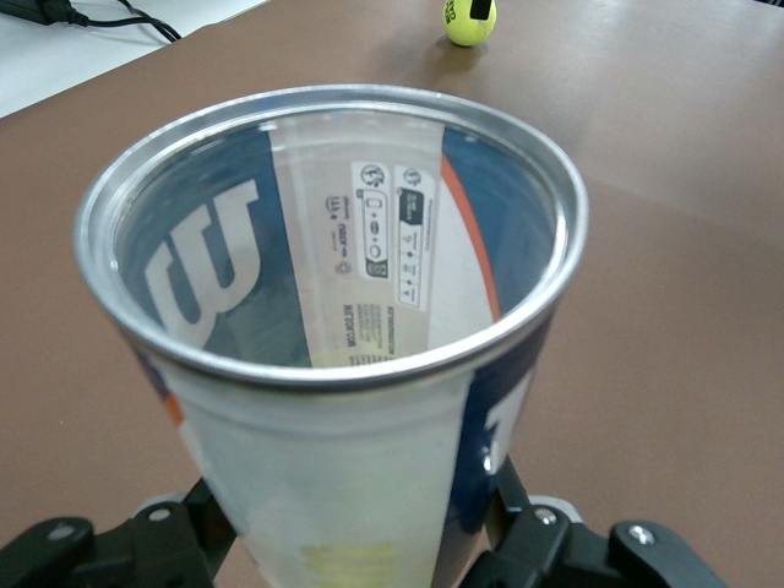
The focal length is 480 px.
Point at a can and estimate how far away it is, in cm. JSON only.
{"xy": [357, 355], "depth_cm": 18.4}
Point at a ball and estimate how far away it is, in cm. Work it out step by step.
Location: (471, 21)
Edge pixels: (444, 23), (495, 23)
Apparent span = 495 - 444 = 51 px
Real span ≈ 6.4 cm
Depth = focal length * real span / apparent span = 480 * 6.4 / 51 = 60.2 cm
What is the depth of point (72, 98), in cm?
45.7
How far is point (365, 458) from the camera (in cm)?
8.1
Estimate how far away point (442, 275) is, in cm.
15.5
